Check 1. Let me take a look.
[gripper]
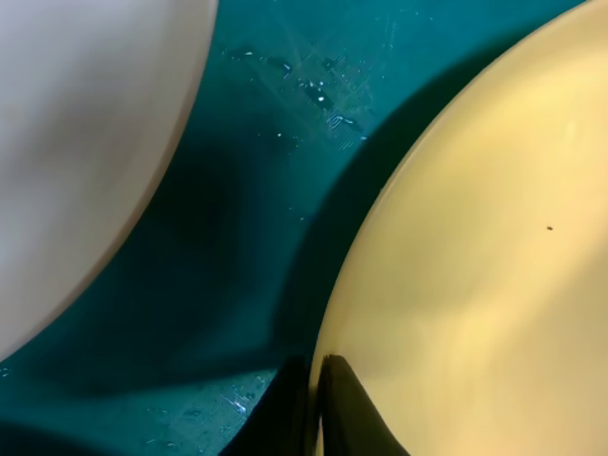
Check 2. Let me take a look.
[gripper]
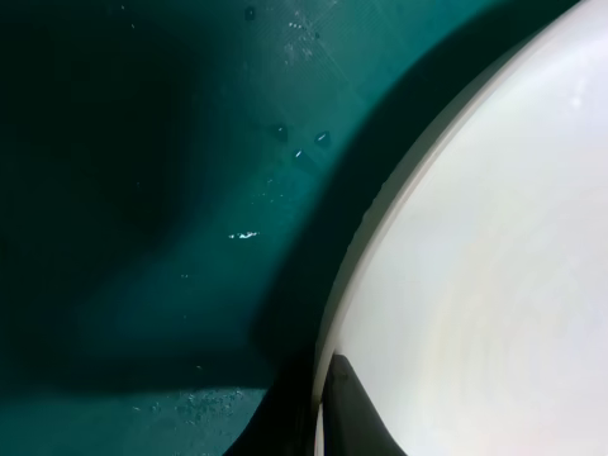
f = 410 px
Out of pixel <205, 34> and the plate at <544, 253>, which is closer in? pixel <205, 34>
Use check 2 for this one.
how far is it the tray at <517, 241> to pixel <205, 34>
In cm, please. 8.6 cm
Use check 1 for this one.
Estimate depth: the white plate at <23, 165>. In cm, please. 8.3 cm
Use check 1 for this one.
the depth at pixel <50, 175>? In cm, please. 8.4 cm
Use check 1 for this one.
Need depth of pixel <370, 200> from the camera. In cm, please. 10.0 cm
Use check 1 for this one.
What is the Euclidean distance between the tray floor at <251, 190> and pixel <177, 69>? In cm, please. 3.0 cm
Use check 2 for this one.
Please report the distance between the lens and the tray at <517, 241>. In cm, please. 10.3 cm
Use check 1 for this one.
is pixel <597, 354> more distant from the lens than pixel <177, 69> yes
